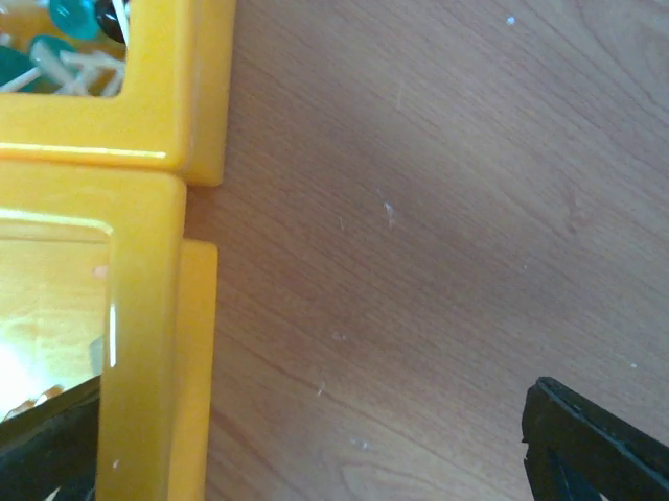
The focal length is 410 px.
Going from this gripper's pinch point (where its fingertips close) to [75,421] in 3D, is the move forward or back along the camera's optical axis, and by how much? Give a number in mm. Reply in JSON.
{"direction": "back", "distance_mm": 24}

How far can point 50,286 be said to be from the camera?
135 millimetres

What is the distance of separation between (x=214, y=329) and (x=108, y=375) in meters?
0.077

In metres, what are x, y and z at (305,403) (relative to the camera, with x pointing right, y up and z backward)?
(-0.010, -0.053, -0.142)

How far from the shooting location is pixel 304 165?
0.472 feet

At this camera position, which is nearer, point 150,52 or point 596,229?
point 150,52

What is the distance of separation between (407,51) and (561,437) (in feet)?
0.426

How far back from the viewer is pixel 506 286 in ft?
0.485

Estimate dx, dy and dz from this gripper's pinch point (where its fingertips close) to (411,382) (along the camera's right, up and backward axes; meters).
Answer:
(0.026, -0.013, -0.049)

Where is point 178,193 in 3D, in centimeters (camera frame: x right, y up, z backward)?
(-2.5, 0.9, -6.6)

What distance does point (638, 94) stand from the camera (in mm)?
153

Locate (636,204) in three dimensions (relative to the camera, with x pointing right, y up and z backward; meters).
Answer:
(0.113, 0.017, -0.152)

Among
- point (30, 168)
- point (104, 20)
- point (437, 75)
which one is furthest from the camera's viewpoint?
point (437, 75)

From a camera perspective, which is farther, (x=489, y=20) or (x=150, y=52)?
(x=489, y=20)

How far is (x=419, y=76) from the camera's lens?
0.148m

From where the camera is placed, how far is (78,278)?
13.5 centimetres

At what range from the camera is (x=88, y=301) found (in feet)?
0.444

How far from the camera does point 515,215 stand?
0.488 feet

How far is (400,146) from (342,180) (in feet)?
0.080

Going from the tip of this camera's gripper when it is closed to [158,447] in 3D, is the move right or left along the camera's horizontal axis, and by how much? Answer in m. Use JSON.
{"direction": "left", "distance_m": 0.029}

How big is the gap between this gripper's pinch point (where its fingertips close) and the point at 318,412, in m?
0.052

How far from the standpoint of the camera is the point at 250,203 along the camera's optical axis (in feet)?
0.467

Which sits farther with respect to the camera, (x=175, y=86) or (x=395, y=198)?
(x=395, y=198)

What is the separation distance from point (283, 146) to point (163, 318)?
0.304 ft

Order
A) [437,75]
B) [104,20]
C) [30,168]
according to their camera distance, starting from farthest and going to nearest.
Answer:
[437,75]
[104,20]
[30,168]

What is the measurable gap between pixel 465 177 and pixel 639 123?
0.234ft
